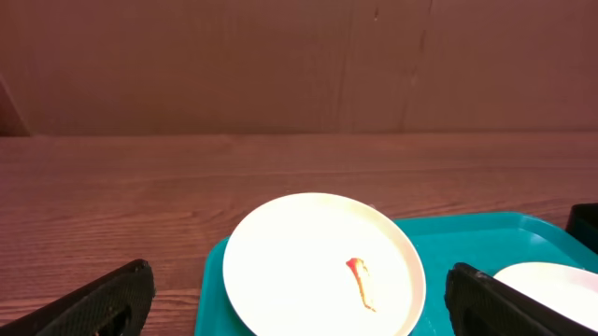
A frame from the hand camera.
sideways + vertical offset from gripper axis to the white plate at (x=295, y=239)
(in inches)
Left 0.2 in / down 5.5 in

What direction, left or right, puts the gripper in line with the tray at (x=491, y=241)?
Right

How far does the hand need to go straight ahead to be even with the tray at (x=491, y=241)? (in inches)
8.4 in

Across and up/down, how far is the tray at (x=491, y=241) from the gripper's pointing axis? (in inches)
Right 8.9 in / down 6.4 in

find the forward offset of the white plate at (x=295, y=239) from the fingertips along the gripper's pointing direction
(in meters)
0.189 m

